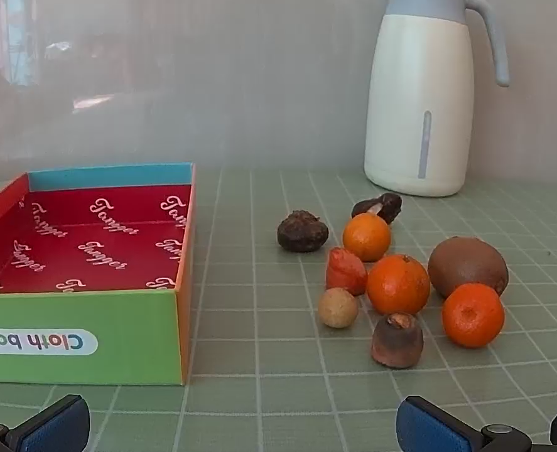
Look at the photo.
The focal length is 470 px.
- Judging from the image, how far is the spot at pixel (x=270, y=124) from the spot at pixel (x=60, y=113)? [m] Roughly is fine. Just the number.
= 0.28
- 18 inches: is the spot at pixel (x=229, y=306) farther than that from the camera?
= no
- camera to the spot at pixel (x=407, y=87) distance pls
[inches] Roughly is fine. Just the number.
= 19
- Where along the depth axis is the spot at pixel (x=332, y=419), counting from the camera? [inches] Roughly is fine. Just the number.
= 8
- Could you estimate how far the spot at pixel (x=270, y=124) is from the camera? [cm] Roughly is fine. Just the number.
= 60
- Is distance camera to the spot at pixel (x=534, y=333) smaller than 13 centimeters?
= no
